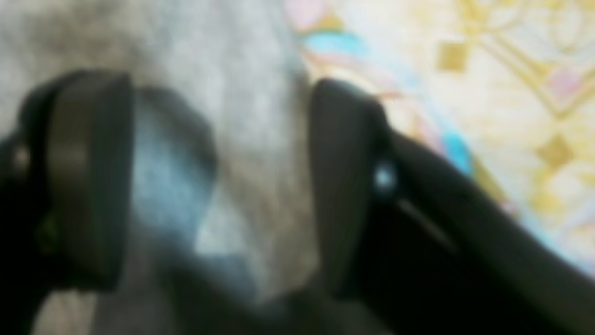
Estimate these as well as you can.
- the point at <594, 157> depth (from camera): 13.7 cm.
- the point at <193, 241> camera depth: 11.3 cm.
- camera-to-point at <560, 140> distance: 13.6 cm.
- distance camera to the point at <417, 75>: 13.2 cm.
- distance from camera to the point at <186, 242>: 11.3 cm.
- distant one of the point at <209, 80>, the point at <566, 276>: The point at <209, 80>.
